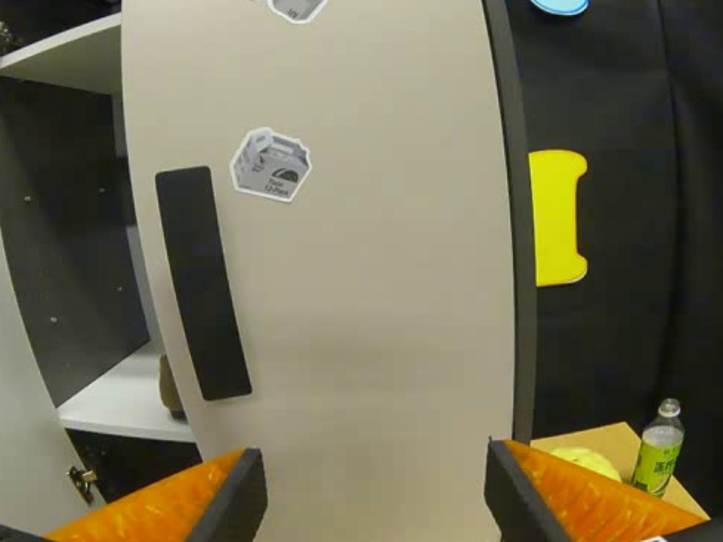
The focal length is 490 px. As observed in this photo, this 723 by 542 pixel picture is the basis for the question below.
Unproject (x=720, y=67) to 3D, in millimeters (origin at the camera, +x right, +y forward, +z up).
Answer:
(855, 778, 529)

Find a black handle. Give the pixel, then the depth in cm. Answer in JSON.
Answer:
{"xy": [203, 284], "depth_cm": 27.2}

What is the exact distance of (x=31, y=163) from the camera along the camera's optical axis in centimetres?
44.2

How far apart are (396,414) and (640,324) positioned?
1.064 m

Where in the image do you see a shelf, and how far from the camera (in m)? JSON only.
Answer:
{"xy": [70, 55], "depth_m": 0.384}

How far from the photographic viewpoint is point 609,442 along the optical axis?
2.726 ft

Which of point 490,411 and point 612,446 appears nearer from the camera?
point 490,411

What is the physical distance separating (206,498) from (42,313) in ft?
1.552

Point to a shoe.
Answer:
(169, 389)

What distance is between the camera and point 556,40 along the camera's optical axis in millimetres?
929

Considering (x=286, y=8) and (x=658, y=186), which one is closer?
(x=286, y=8)

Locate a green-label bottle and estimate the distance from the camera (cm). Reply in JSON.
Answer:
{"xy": [661, 448], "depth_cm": 56.9}

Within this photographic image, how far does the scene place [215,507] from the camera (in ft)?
0.353

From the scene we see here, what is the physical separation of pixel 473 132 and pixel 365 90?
0.087 m

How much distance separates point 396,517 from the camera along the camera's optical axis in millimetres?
370

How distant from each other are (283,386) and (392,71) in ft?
0.847

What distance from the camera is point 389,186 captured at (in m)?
0.314

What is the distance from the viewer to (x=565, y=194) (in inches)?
39.43

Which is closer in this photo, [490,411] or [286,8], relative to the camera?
[286,8]

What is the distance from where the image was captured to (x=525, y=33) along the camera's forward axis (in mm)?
915

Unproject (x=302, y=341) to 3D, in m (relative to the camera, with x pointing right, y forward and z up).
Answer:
(-0.040, 0.316, -0.055)
